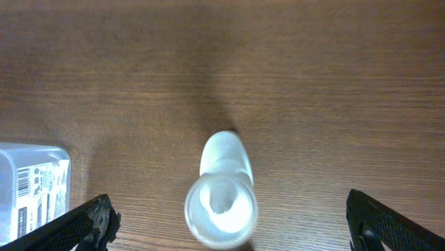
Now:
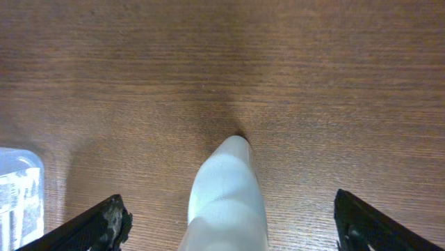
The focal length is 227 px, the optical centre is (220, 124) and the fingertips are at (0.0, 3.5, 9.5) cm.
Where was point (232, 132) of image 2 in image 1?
[227, 129]
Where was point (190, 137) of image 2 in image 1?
[193, 133]
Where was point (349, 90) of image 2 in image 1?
[315, 95]
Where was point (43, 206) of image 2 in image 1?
[69, 194]
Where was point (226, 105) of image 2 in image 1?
[221, 108]
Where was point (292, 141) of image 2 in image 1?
[273, 135]
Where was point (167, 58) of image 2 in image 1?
[175, 72]
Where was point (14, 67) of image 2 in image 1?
[49, 79]
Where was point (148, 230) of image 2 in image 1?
[158, 212]
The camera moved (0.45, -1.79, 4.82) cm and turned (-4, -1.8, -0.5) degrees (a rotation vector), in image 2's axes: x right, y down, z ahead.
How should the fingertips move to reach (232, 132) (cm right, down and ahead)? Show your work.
Same point in image 1: (227, 129)
Lens distortion: small
Without the rotation = (227, 129) rotated by (4, 1.8, 0.5) degrees = (234, 113)
Disparity in y = 113 - 132 = -19 px
Pixels from centre = 113 - 124 = -11 px
Depth = (focal length * move down - pixels from centre * move ahead) / disparity = (227 * (-1.79) - (-11) * 4.82) / (-19) = (-406.33 - (-53.02)) / (-19) = -353.31 / (-19) = 18.6 cm
Right of the camera = (x - centre x) * depth / focal length = (232 - 220) * 18.6 / 227 = 1.0 cm
Down from the camera = (y - centre y) * depth / focal length = (132 - 124) * 18.6 / 227 = 0.7 cm
Offset = (right, down, depth) - fingertips = (1.0, 0.7, 18.6) - (0.0, 3.5, 9.5) = (1.0, -2.8, 9.1) cm
Between the fingers? no
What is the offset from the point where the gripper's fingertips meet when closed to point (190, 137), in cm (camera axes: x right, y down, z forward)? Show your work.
Same point in image 1: (193, 133)
Lens distortion: small
Without the rotation = (193, 133) rotated by (4, 1.8, 0.5) degrees = (200, 117)
Disparity in y = 117 - 137 = -20 px
Pixels from centre = 117 - 124 = -7 px
Depth = (focal length * move down - pixels from centre * move ahead) / disparity = (227 * (-1.79) - (-7) * 4.82) / (-20) = (-406.33 - (-33.74)) / (-20) = -372.59 / (-20) = 18.6 cm
Right of the camera = (x - centre x) * depth / focal length = (190 - 220) * 18.6 / 227 = -2.5 cm
Down from the camera = (y - centre y) * depth / focal length = (137 - 124) * 18.6 / 227 = 1.1 cm
Offset = (right, down, depth) - fingertips = (-2.5, 1.1, 18.6) - (0.0, 3.5, 9.5) = (-2.5, -2.4, 9.1) cm
Between the fingers? no
